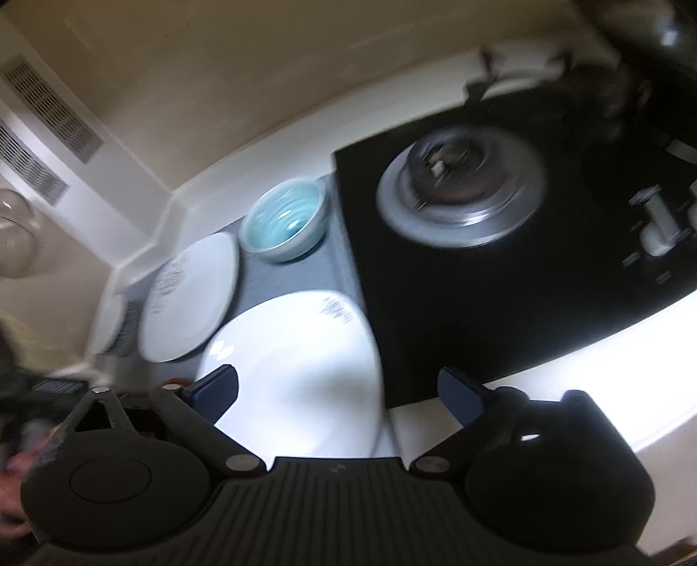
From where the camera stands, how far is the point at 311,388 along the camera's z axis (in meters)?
0.316

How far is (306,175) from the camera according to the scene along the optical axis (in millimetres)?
526

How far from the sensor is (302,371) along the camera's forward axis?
330 millimetres

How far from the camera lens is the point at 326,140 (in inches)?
21.76

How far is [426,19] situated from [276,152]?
0.370 m

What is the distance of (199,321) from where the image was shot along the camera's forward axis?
431mm

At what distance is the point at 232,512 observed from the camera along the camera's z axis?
42 millimetres

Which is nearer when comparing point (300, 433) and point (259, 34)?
point (300, 433)

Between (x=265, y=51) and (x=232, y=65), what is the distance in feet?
0.200

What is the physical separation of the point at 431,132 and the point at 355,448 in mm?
447

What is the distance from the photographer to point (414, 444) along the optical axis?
247 millimetres

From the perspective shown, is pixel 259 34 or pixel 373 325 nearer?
pixel 373 325

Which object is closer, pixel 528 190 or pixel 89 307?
pixel 528 190

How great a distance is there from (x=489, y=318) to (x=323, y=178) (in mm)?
344

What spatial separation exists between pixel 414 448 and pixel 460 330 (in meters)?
0.113

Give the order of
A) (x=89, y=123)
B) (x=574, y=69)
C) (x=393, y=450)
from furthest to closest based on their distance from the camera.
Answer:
1. (x=89, y=123)
2. (x=574, y=69)
3. (x=393, y=450)

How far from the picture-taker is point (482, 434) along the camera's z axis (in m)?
0.067

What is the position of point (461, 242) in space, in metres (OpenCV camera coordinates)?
(0.130, -0.053, 0.324)

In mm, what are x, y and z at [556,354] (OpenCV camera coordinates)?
(189, 53, 232)

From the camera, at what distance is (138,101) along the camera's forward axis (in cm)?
43.8

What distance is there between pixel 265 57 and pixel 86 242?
19.47 inches

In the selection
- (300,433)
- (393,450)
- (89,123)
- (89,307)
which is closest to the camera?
(393,450)

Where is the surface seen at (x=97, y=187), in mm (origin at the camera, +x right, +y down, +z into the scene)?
(-426, -187, 441)
